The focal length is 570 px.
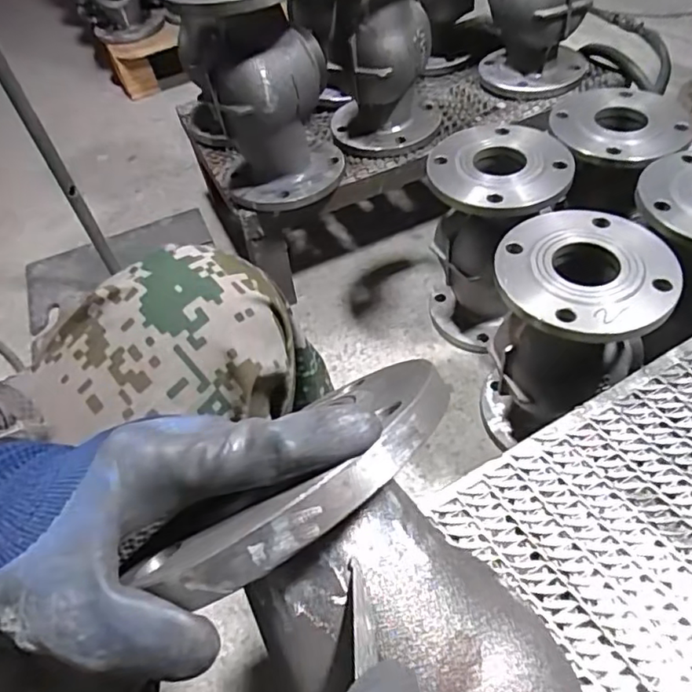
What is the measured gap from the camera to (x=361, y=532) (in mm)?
245

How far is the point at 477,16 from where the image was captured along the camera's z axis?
1.123m

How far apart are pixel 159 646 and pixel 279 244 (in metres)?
0.707

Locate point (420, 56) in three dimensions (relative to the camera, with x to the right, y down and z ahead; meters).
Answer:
(0.106, -0.409, 0.785)

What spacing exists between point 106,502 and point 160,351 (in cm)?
11.0

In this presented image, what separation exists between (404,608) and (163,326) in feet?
0.607

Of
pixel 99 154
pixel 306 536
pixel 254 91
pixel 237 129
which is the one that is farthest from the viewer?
pixel 99 154

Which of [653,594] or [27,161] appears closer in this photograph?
[653,594]

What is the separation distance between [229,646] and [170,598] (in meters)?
0.513

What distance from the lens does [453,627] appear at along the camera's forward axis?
239 mm

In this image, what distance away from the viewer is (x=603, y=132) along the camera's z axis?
717 millimetres

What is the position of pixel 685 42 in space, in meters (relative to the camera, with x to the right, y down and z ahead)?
(0.787, -0.703, 1.270)

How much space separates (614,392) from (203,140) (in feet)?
2.423

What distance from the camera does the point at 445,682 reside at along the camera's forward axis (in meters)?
0.229

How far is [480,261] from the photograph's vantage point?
0.737 meters

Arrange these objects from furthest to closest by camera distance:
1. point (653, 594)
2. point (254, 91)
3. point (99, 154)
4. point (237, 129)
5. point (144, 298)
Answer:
point (99, 154) > point (237, 129) > point (254, 91) > point (653, 594) > point (144, 298)

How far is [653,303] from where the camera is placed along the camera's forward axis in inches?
20.70

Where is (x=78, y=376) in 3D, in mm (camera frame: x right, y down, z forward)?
(-143, 16, 310)

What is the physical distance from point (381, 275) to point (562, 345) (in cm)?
42.6

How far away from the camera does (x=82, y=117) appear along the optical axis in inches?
55.56

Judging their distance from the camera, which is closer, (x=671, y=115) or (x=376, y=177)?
(x=671, y=115)

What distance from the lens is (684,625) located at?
434 mm

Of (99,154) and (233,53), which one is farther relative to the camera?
(99,154)
